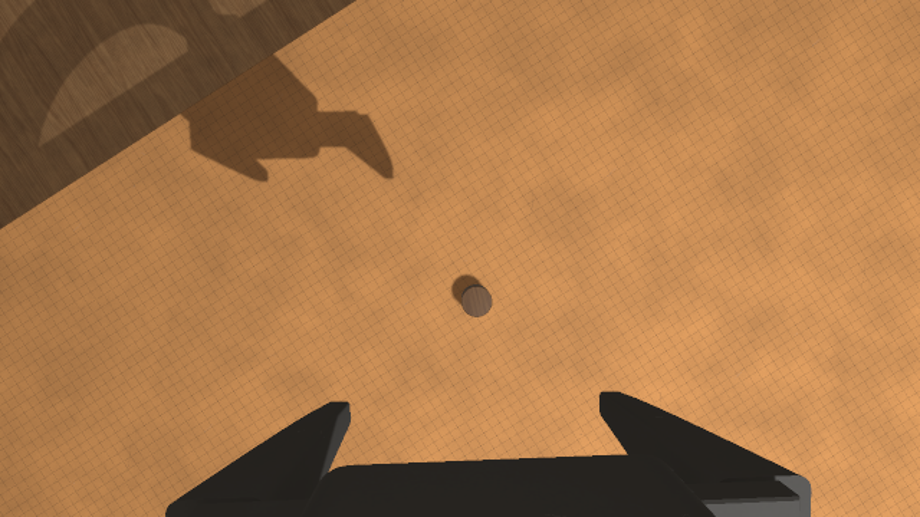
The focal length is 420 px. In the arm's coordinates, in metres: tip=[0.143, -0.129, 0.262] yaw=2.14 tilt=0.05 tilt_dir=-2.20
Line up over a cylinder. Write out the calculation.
Cylinder: at (476, 300)
Where the gripper would land: (466, 312)
Gap right in the image: about 0.010 m
Gap up in the image: about 0.009 m
Image right, in the arm's axes = (cos(yaw), sin(yaw)) = (cos(2.14), sin(2.14)) = (-0.539, 0.842)
Image up, in the arm's axes = (-sin(yaw), cos(yaw)) = (-0.842, -0.539)
Move = gap right * image right + gap up * image up = 0.010 * (-0.539, 0.842) + 0.009 * (-0.842, -0.539) = (-0.013, 0.004) m
Goal = tip + move = (0.143, -0.129) + (-0.013, 0.004) = (0.130, -0.125) m
Distance to move = sqrt((-0.013)^2 + 0.004^2) = 0.014 m
Lined up already (within 0.02 m)? 0.014 < 0.02, so yes
